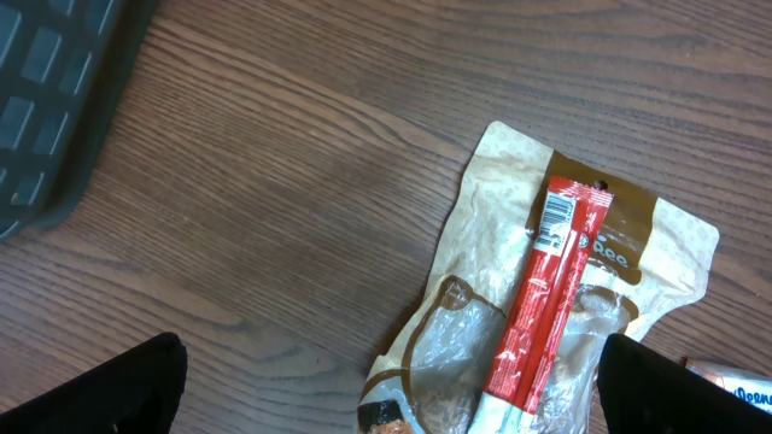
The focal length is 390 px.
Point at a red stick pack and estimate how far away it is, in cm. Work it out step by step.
Position in the image: (577, 204)
Edge pixels: (510, 402), (582, 184)
Span in the image = sqrt((582 - 510)^2 + (402 - 184)^2) = 230 px
Real span ≈ 12.3 cm
Distance from the camera = focal length * real span / span in the image = 390 * 12.3 / 230 = 20.9 cm
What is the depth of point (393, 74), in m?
0.256
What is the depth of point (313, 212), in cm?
25.7
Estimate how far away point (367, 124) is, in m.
0.256
